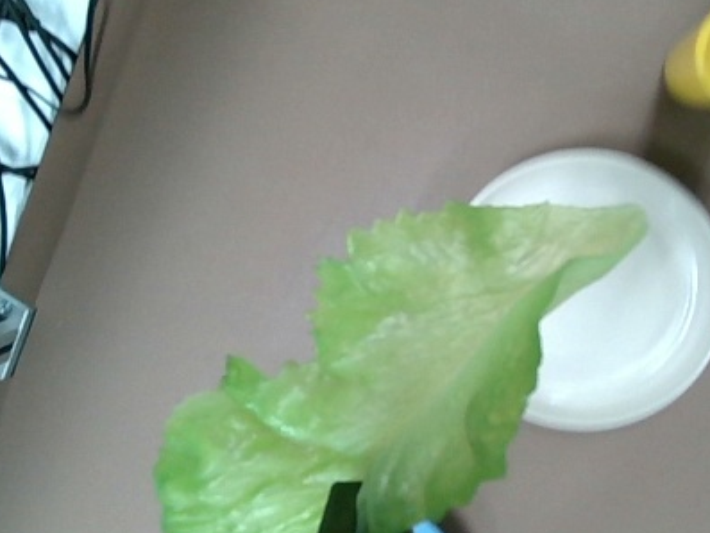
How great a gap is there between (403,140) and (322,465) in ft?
1.222

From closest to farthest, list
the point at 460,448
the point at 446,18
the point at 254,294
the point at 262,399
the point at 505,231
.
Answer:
the point at 460,448, the point at 262,399, the point at 505,231, the point at 446,18, the point at 254,294

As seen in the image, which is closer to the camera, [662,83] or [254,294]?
[662,83]

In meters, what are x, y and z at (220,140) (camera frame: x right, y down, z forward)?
(-0.104, -0.099, 0.558)

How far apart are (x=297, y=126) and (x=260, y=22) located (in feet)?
0.264

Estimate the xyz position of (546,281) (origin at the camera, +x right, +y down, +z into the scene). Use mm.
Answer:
(51, 4, 181)

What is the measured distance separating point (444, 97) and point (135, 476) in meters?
0.447

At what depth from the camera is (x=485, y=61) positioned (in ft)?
1.582

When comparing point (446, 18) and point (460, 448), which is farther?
point (446, 18)

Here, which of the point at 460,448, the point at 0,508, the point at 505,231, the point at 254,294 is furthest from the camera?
the point at 0,508

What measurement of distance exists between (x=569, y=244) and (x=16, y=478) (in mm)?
673

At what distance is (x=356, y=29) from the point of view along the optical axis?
50.5 cm

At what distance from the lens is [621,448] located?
51.3 centimetres

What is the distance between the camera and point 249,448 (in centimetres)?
17.9

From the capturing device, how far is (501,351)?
167 mm

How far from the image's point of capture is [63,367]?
25.87 inches

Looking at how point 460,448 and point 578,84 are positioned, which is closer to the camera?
point 460,448

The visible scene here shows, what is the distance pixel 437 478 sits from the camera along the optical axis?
0.509ft

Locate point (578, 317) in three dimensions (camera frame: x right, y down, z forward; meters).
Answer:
(0.164, 0.037, 0.496)

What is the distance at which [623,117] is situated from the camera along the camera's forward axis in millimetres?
462

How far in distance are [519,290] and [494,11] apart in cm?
34.6

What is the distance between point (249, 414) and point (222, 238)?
1.333 ft

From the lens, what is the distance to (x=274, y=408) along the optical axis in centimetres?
17.8
